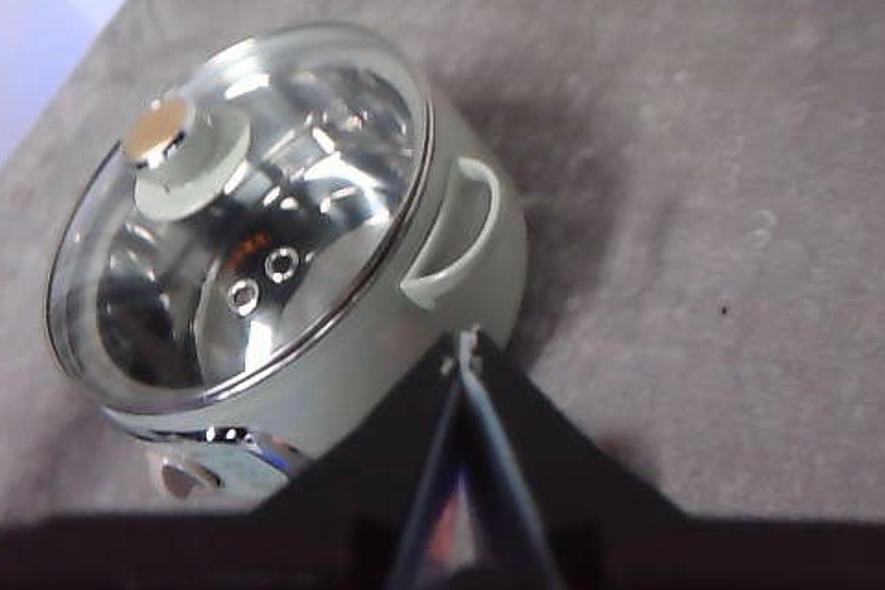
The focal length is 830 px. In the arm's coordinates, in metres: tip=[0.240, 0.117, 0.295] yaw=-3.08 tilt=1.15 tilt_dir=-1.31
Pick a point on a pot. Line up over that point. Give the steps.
Pot: at (299, 214)
Going straight down, the gripper lands: below the image
Gap right in the image: about -0.215 m
Gap up in the image: about 0.282 m
Image right, in the arm's axes = (cos(yaw), sin(yaw)) = (cos(-3.08), sin(-3.08)) = (-0.998, -0.062)
Image up, in the arm's axes = (-sin(yaw), cos(yaw)) = (0.062, -0.998)
Move = gap right * image right + gap up * image up = -0.215 * (-0.998, -0.062) + 0.282 * (0.062, -0.998) = (0.232, -0.268) m
Goal = tip + move = (0.240, 0.117) + (0.232, -0.268) = (0.472, -0.151) m
Distance to move = sqrt(0.232^2 + (-0.268)^2) = 0.354 m
Lined up before moving (within 0.02 m)? 0.354 >= 0.02, so no
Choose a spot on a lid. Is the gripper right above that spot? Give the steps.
Lid: at (251, 200)
Going straight down, the gripper lands: below the image
Gap right in the image: about -0.230 m
Gap up in the image: about 0.275 m
Image right, in the arm's axes = (cos(yaw), sin(yaw)) = (cos(-3.08), sin(-3.08)) = (-0.998, -0.062)
Image up, in the arm's axes = (-sin(yaw), cos(yaw)) = (0.062, -0.998)
Move = gap right * image right + gap up * image up = -0.230 * (-0.998, -0.062) + 0.275 * (0.062, -0.998) = (0.247, -0.260) m
Goal = tip + move = (0.240, 0.117) + (0.247, -0.260) = (0.487, -0.143) m
Distance to move = sqrt(0.247^2 + (-0.260)^2) = 0.359 m
Lined up (within 0.02 m)? 0.359 >= 0.02, so no
